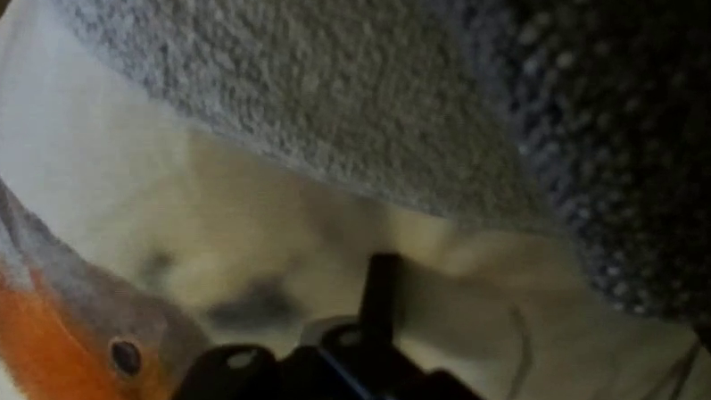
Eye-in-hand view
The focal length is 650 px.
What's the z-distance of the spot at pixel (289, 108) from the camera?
Maybe 12.5cm.

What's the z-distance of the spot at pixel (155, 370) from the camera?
Maybe 17.6cm.

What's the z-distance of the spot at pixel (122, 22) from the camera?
Maybe 12.7cm.

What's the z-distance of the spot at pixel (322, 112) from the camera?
Maybe 12.3cm.

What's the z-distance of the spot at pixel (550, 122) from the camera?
Maybe 8.8cm.

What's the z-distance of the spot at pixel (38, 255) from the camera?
Maybe 18.1cm.

